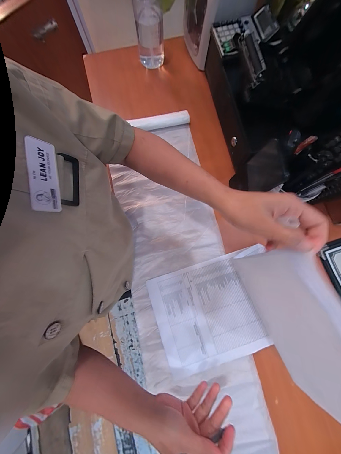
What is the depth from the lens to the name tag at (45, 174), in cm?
17.0
